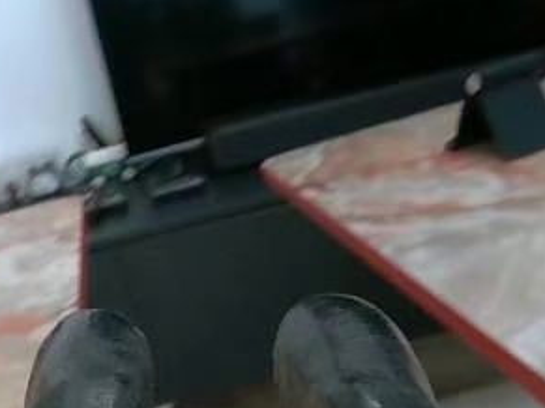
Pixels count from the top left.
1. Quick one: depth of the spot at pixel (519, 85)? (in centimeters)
72.6 cm
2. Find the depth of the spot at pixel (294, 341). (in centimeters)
9.5 cm
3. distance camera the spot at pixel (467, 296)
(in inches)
19.0 in
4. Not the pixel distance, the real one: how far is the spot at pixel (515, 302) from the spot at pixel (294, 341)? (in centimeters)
39.6 cm
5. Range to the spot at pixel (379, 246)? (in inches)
23.3 in
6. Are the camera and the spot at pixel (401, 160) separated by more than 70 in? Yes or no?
no
